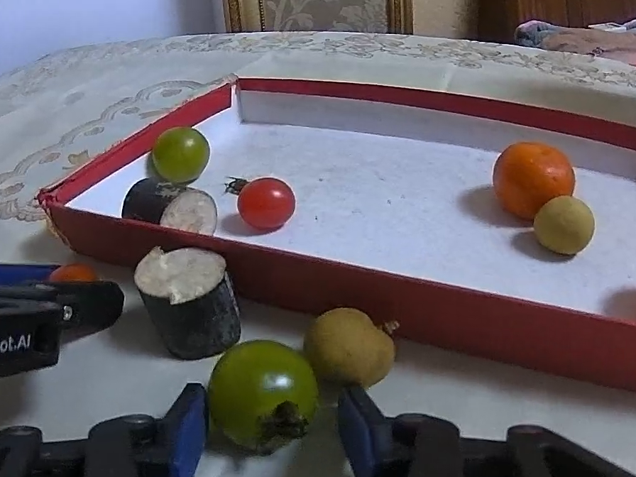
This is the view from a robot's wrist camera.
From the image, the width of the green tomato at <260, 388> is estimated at 3 cm.
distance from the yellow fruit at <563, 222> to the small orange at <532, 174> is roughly 3 cm
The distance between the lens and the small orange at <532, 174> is 23 cm.
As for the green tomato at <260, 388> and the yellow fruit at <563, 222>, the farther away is the yellow fruit.
